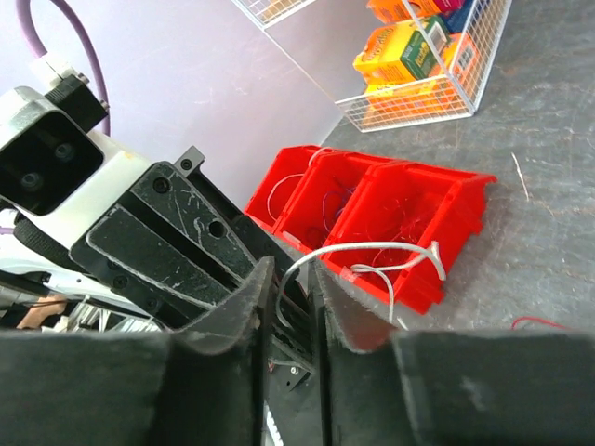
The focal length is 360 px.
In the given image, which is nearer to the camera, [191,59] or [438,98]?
[438,98]

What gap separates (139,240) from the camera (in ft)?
0.515

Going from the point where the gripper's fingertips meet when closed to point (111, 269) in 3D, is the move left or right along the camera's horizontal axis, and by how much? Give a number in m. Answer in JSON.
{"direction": "left", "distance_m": 0.079}

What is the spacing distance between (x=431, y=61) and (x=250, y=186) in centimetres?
42.6

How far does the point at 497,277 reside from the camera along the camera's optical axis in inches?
14.53

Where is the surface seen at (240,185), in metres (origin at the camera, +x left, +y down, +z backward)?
(0.117, -0.080, -0.765)

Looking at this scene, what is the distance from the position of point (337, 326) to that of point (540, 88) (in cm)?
48.7

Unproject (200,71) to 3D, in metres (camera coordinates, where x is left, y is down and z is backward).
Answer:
(0.167, -0.267, -0.633)

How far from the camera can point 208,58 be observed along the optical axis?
629mm

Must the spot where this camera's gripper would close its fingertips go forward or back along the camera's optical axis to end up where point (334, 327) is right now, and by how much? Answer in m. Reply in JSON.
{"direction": "back", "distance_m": 0.069}

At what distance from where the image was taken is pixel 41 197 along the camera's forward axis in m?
0.160

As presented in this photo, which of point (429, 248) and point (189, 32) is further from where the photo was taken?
point (189, 32)

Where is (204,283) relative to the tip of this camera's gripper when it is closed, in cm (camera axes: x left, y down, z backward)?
(3.7, 0.8, -0.8)

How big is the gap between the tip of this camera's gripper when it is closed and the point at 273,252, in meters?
0.050

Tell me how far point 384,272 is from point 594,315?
0.201 meters

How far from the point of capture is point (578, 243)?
33.2cm

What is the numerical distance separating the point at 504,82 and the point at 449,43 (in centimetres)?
9.1

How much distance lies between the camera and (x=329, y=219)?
1.880 ft

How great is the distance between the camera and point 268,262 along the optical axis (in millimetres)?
141

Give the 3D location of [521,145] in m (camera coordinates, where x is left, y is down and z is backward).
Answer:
(-0.260, -0.090, -0.416)

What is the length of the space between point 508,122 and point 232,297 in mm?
461

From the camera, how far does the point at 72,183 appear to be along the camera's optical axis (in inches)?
6.58

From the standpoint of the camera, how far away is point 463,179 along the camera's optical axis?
37.3 cm

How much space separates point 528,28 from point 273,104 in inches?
16.72

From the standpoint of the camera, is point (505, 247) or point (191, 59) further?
point (191, 59)

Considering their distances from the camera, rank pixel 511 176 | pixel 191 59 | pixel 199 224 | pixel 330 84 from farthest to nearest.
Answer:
pixel 330 84, pixel 191 59, pixel 511 176, pixel 199 224

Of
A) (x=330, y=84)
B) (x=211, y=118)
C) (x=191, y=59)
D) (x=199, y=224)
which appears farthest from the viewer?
(x=330, y=84)
